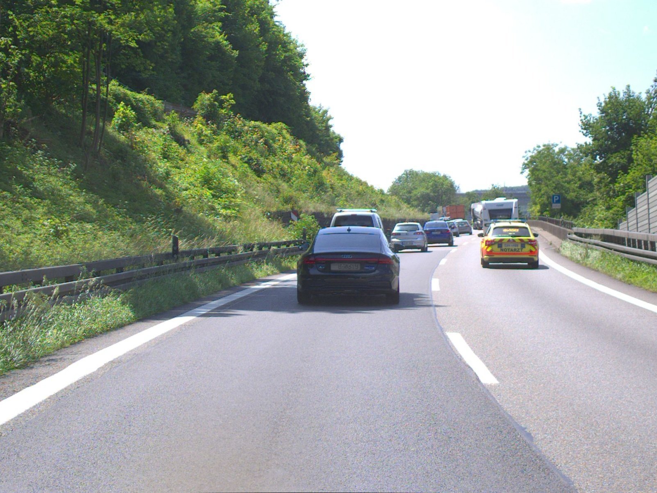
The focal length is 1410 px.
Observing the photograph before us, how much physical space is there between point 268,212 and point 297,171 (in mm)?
17939

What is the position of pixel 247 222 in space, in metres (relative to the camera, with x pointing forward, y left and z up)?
(48.63, 2.81, 0.81)

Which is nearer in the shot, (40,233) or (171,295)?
(171,295)

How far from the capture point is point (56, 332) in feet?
54.2

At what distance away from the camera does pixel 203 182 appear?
51.2 metres

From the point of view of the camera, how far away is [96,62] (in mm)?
53125

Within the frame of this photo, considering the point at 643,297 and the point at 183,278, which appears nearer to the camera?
the point at 183,278

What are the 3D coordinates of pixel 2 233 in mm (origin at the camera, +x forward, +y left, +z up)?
(34037, 7919, 324)

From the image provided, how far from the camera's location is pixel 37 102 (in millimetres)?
47029

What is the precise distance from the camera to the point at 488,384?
13.4 m

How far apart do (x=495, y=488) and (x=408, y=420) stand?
2.73 metres

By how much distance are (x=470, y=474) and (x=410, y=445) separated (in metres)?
1.01

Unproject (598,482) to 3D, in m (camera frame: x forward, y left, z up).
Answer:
(8.55, -1.63, -1.42)

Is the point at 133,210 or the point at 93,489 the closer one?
the point at 93,489

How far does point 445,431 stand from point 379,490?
8.09 ft

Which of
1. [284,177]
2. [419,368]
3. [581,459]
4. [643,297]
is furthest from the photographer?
[284,177]

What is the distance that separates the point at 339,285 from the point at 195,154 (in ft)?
108

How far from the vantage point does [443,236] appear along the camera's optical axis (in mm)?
79072

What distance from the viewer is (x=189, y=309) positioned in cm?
2412

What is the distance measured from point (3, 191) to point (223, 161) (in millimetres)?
21373

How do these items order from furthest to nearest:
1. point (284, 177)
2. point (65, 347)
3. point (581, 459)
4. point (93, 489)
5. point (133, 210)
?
1. point (284, 177)
2. point (133, 210)
3. point (65, 347)
4. point (581, 459)
5. point (93, 489)

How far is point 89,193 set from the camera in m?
42.8

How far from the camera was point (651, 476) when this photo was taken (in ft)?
28.6
